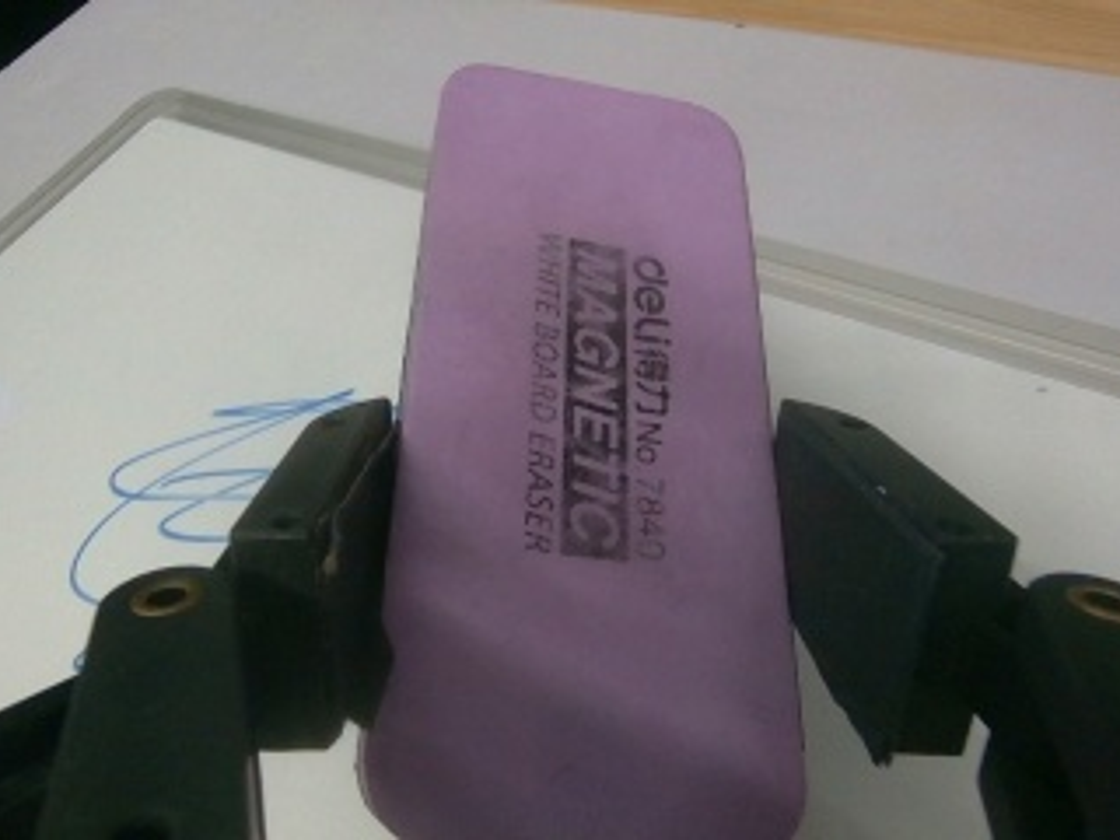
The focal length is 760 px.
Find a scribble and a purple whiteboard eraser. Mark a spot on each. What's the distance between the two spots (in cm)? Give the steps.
Scribble: pixel (190, 474), depth ≈ 22.3 cm
Purple whiteboard eraser: pixel (593, 719), depth ≈ 7.9 cm
Offset in the image plane ≈ 10.3 cm
Depth offset = 22.3 − 7.9 = 14.4 cm
Straight-line distance = √(offset in the image plane² + depth offset²) = √(10.3² + 14.4²) = 17.7 cm
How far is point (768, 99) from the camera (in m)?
0.264
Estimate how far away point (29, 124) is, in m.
0.398
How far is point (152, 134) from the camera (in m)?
0.335
